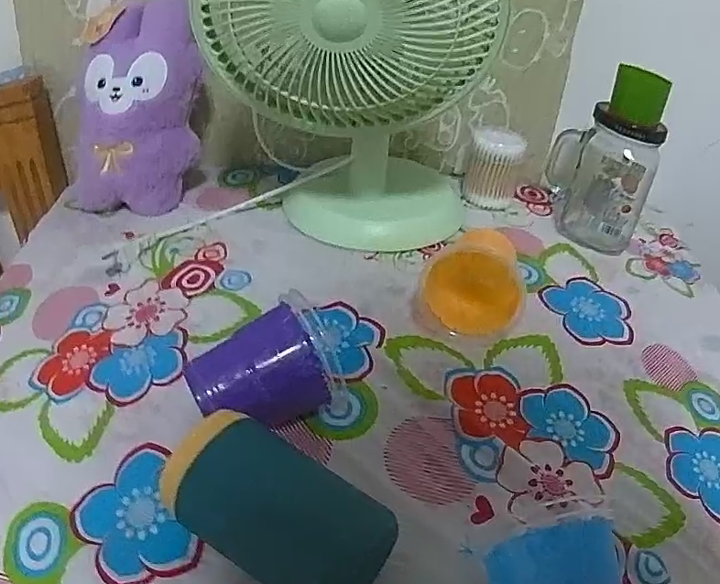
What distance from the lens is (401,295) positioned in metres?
0.452

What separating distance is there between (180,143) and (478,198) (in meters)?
0.306

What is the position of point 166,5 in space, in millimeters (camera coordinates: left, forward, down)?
(190, 495, -300)

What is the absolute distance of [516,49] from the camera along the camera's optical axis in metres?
0.557

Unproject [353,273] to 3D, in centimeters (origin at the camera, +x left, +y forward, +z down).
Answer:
(0.6, 47.3, -1.6)

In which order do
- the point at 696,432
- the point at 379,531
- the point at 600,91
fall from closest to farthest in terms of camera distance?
the point at 379,531
the point at 696,432
the point at 600,91

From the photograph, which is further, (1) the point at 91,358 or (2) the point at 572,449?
(1) the point at 91,358

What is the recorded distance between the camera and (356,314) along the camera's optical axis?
16.92 inches

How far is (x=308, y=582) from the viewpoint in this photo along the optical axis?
219mm

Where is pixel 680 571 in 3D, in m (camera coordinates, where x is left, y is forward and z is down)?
(-0.193, 0.265, 0.155)

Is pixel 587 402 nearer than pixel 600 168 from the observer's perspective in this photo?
Yes

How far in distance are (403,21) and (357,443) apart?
10.79 inches

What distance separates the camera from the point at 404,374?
37.7 cm

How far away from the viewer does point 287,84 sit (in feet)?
1.266

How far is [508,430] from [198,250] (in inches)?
12.25

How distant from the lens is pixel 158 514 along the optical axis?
285mm

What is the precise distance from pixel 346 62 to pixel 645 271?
356mm

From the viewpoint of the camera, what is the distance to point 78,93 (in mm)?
516

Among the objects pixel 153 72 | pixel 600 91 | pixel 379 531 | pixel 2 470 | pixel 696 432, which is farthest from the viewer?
pixel 600 91

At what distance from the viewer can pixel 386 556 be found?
0.254 metres

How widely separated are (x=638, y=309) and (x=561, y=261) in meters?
0.087

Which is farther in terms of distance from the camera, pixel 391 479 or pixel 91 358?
pixel 91 358

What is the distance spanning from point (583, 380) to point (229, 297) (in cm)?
27.8
